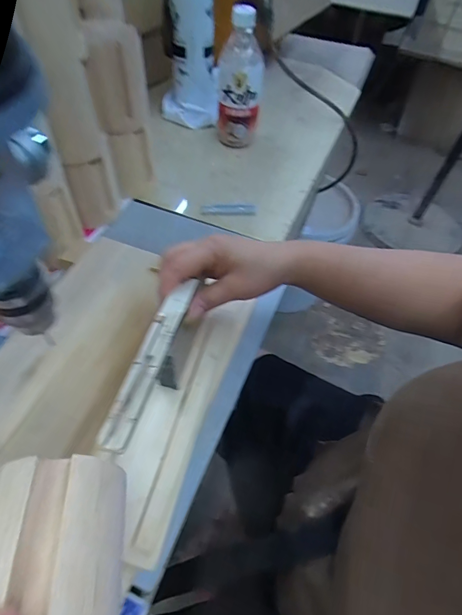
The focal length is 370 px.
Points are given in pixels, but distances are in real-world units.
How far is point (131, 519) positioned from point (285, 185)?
0.495 m

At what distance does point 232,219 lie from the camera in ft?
1.741

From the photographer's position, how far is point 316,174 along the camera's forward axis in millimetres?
607

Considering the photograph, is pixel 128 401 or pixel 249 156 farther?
pixel 249 156

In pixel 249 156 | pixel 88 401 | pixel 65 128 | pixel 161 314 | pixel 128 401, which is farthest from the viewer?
pixel 249 156

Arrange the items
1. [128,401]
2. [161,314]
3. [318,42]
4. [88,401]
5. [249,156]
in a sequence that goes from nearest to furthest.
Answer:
[128,401]
[161,314]
[88,401]
[249,156]
[318,42]

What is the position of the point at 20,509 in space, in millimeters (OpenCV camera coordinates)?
(-108, 103, 190)

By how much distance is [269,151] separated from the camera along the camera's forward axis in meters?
0.646

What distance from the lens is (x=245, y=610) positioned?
0.305m

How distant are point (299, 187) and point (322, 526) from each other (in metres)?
0.469

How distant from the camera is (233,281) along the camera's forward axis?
312 mm

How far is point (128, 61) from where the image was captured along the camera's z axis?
1.408 feet

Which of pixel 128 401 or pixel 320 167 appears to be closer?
pixel 128 401

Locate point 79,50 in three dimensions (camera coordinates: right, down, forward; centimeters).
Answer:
(-15.1, -25.6, 37.5)

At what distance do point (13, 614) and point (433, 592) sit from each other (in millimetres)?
178

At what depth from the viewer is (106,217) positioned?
1.681 feet

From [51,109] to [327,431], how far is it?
0.450 m

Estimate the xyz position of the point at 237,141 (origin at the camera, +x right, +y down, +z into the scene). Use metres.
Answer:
(0.011, -0.279, 0.629)

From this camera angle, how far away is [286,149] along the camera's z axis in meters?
0.669

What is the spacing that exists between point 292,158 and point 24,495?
2.001ft

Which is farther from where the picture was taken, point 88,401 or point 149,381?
point 88,401

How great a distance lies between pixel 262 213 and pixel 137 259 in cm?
20.9

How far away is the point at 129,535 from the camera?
0.876 feet
